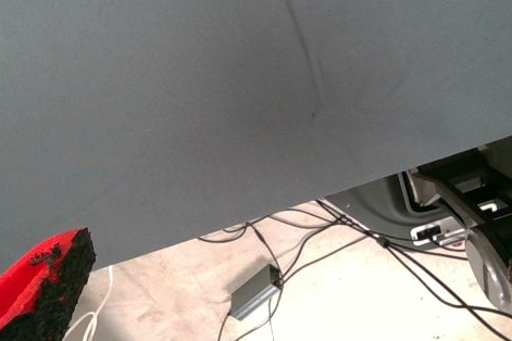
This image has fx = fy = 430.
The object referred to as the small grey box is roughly 0.8 feet long.
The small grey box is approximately 0.3 feet in width.
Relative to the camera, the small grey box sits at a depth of 4.9 feet.
